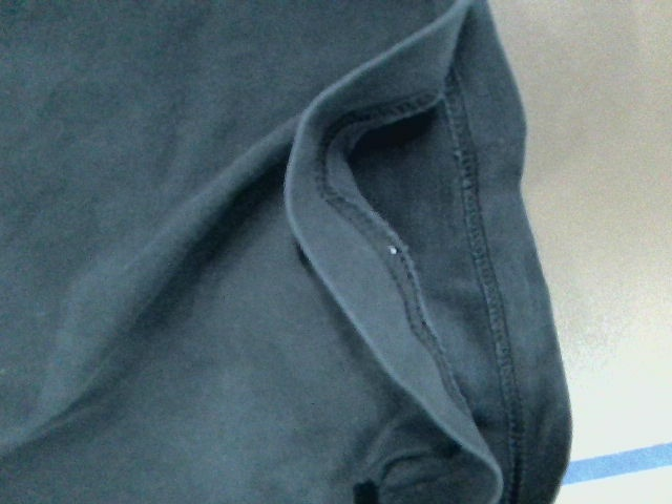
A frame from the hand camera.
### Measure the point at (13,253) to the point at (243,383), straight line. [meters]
About 0.091 meters, straight-line.

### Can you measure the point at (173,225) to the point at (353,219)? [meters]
It comes to 0.058 meters.

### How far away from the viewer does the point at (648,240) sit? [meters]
Estimated at 0.158 meters.

